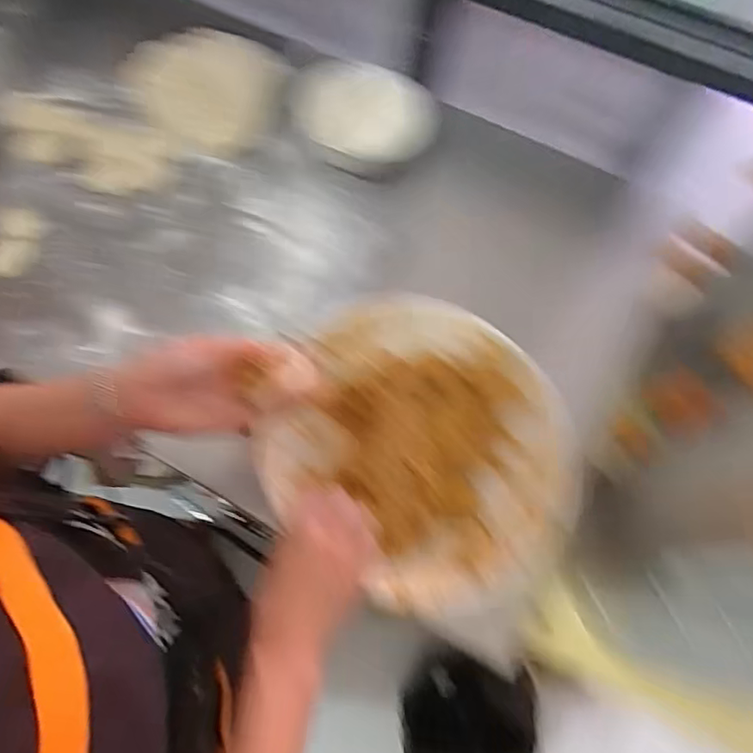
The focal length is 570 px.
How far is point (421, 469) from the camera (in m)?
0.489
